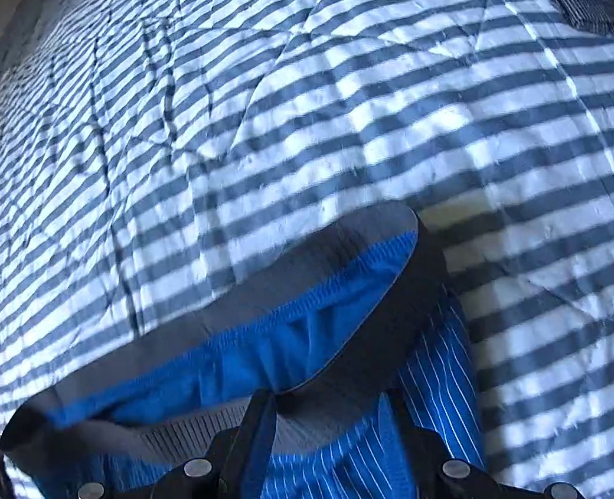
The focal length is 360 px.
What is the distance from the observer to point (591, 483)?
105 mm

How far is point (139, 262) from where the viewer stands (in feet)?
0.693

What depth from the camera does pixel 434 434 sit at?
8.4cm

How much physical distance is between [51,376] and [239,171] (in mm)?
231

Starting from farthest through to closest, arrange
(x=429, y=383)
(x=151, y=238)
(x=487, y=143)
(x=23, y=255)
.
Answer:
1. (x=23, y=255)
2. (x=151, y=238)
3. (x=487, y=143)
4. (x=429, y=383)

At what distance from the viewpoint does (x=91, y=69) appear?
0.294 meters

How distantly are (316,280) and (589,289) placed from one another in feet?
0.418

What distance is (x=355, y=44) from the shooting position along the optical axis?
0.188 m

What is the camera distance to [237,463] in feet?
0.241

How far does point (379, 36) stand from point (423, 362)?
178 millimetres

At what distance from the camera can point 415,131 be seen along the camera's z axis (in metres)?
0.168

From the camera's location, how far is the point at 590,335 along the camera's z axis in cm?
12.3

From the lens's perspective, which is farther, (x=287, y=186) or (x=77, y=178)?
(x=77, y=178)

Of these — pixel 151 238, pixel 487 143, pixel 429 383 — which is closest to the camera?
pixel 429 383

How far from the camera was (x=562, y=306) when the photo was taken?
131mm

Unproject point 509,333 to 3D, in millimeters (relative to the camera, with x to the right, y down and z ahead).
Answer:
(88, 34, 138)

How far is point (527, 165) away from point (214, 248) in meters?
0.165

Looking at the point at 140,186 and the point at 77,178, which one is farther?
the point at 77,178

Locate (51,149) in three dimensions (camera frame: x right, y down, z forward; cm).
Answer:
(-25.5, -11.1, 29.2)

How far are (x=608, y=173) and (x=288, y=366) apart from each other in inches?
7.25

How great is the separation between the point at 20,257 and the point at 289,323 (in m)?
0.305

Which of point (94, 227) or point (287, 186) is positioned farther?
point (94, 227)

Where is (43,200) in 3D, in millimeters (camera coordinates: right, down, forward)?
(-250, -57, 280)
